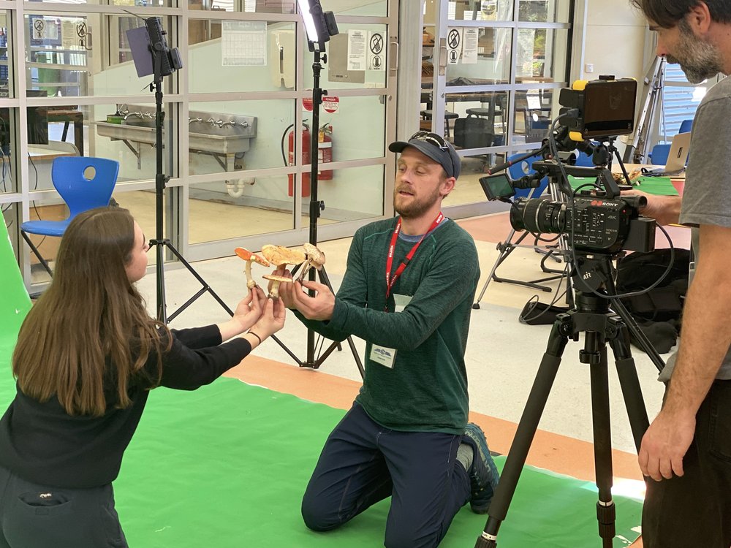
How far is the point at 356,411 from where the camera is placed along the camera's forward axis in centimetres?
300

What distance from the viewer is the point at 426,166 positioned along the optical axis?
2932 mm

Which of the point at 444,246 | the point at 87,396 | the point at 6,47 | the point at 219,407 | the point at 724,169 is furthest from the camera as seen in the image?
the point at 6,47

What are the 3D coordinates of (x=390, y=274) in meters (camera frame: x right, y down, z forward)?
(0.08, 0.00, 2.91)

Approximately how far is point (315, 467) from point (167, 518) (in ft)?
1.77

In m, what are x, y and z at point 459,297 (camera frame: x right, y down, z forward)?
(0.28, 0.07, 2.78)

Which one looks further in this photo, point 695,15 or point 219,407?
point 219,407

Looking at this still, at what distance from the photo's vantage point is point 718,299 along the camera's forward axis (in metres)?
1.66

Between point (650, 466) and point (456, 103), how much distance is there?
6893 millimetres

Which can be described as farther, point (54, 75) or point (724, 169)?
point (54, 75)

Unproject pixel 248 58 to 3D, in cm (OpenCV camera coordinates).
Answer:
(-87, -160, 684)

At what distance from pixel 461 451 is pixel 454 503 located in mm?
164

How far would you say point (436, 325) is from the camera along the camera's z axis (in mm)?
2730

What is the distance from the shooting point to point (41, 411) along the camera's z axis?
2023mm

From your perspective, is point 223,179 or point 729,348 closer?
point 729,348

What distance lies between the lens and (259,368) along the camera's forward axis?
14.9ft

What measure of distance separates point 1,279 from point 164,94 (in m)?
2.22

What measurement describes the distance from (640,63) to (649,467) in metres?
9.08

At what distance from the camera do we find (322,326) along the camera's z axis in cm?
276

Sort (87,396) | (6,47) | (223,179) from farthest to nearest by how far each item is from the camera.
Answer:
(223,179)
(6,47)
(87,396)

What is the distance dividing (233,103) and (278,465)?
4014 millimetres

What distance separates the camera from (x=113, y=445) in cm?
210

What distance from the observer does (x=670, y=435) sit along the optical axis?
1.77 metres
